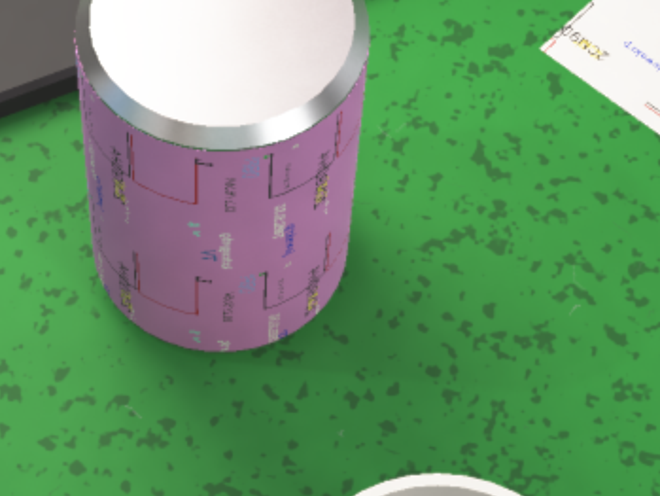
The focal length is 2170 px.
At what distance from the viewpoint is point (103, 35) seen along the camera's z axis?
53.7 centimetres

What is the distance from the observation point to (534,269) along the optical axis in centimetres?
63.6

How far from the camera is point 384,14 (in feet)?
2.240

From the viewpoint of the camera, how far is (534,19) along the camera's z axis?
2.245ft

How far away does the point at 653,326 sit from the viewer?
62.8cm

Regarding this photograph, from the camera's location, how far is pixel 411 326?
624 mm

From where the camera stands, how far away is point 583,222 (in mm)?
646

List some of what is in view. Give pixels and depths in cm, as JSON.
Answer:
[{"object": "can", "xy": [222, 127], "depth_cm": 52.4}]
